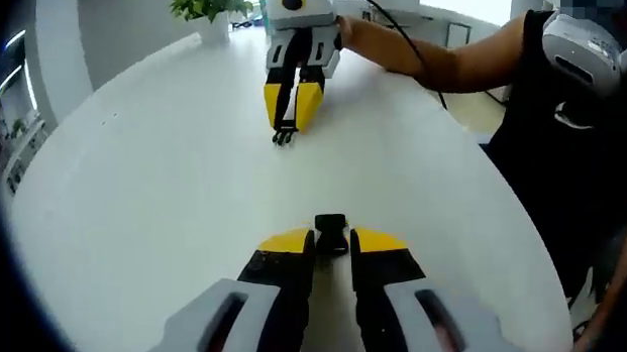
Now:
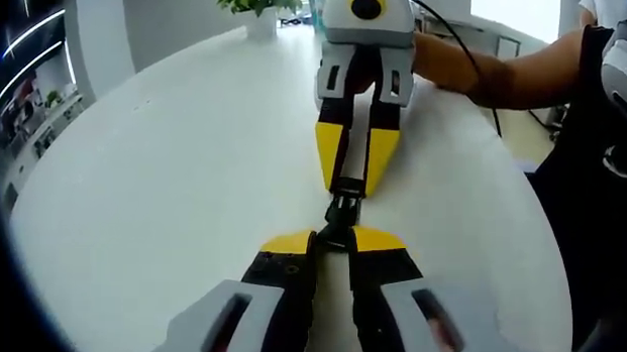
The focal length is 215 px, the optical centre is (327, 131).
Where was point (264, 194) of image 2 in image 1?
[239, 177]
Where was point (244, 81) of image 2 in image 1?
[205, 84]
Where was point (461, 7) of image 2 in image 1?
out of view
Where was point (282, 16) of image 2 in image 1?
[233, 20]
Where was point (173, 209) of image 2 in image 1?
[159, 205]
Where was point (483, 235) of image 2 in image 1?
[437, 188]
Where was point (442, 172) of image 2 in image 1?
[393, 142]
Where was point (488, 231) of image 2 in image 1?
[442, 185]
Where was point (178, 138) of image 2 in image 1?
[151, 143]
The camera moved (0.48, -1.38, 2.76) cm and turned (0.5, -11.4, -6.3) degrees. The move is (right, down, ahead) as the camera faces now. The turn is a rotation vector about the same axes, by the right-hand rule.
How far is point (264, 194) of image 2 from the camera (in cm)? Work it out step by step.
Match in image 1: (239, 177)
Lens distortion: too large to triangulate
Depth by eye ≈ 15.8 cm
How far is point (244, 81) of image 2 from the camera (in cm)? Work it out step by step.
Match in image 1: (205, 84)
Lens distortion: too large to triangulate
Depth by eye ≈ 36.8 cm
